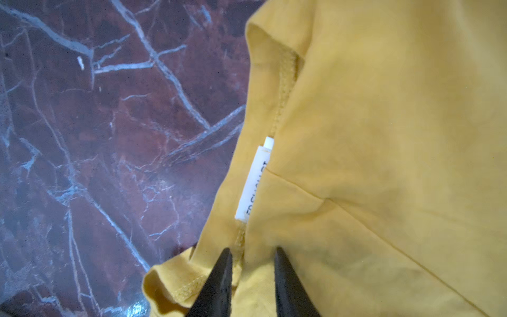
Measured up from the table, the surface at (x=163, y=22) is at 0.0 inches.
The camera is 3.6 inches above the table.
